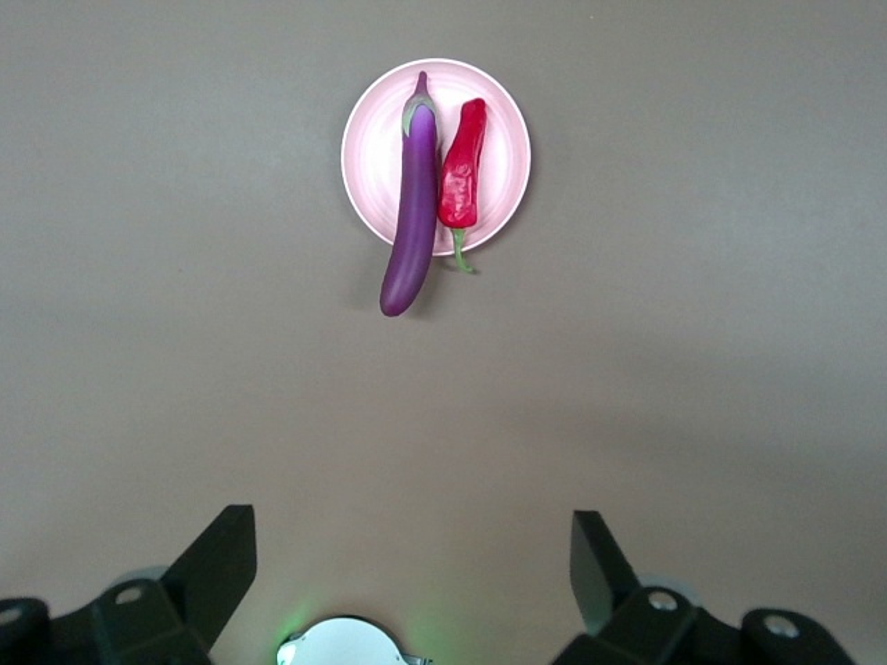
Looking down the gripper's axis, how far ahead of the tips is the red chili pepper near column 458, row 208? 39.2 cm from the fingertips.
Tool tip moves 17 cm along its heading. Still short of the eggplant near column 417, row 211 afterwards? Yes
What move in the plane at right angles to the fingers makes the tool tip face the red chili pepper near column 458, row 208 head-on? The move is 2.0 cm right and 15.9 cm up.
Tell me whether the eggplant near column 417, row 211 is above or below the gripper axis in the wrist view, and how far. It's 15.5 cm up.
